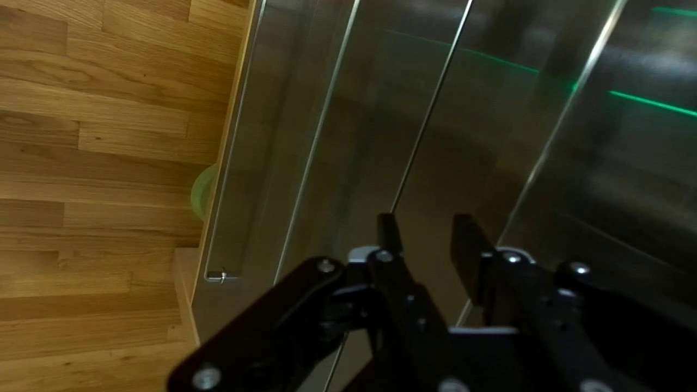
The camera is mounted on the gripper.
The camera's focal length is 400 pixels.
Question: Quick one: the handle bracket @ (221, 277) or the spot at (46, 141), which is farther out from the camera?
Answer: the spot at (46, 141)

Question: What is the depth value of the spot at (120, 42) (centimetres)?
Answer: 73.0 centimetres

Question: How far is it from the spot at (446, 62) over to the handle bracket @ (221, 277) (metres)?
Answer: 0.485 metres

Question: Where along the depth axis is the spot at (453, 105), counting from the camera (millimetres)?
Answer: 242 millimetres

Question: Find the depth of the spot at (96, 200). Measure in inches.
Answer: 32.5 inches

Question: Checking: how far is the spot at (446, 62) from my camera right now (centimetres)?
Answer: 24.9 centimetres

